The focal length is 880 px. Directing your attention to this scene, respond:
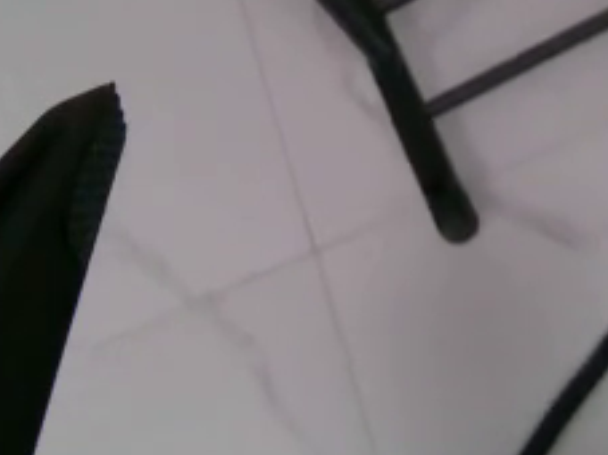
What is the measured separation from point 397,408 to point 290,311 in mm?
149

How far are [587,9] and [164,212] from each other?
20.09 inches

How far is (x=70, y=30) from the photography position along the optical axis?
1126 millimetres

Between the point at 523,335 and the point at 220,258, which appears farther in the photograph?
the point at 220,258

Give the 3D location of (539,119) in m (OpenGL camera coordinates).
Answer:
(0.236, 0.109, -0.848)

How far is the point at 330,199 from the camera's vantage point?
918 millimetres

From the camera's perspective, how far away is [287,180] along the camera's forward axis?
944 mm

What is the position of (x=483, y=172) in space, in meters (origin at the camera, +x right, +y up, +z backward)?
(0.181, 0.056, -0.858)

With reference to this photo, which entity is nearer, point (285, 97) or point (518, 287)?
point (518, 287)

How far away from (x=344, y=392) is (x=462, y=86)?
0.329 meters

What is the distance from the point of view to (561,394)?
0.776 metres

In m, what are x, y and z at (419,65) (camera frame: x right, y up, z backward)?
(0.124, 0.174, -0.913)

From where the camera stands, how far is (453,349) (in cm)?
82.7

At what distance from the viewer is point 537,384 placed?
78.8cm

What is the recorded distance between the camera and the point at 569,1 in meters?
0.862

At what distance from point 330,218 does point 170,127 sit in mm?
241

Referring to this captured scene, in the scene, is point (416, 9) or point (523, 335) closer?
point (523, 335)

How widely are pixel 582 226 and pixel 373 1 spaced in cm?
33.7

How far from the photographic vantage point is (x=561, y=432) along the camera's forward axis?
0.768 metres

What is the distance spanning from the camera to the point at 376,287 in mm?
874

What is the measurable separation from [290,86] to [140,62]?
0.688ft
